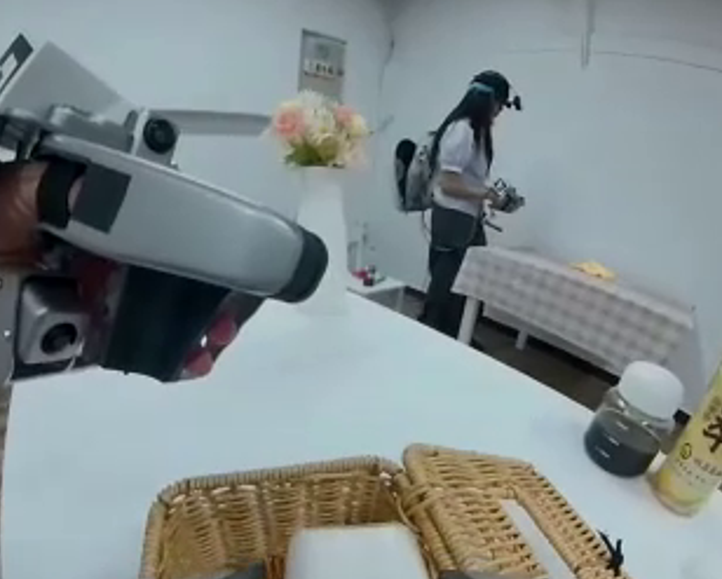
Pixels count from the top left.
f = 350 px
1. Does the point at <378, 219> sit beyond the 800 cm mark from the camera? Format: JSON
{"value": false}
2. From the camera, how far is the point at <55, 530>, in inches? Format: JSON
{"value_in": 6.4}
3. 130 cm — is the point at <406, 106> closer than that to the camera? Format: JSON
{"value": false}
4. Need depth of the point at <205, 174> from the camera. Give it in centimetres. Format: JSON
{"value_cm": 248.6}
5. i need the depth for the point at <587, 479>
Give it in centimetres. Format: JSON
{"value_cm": 27.2}
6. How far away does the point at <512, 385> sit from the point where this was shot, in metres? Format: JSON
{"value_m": 0.430}
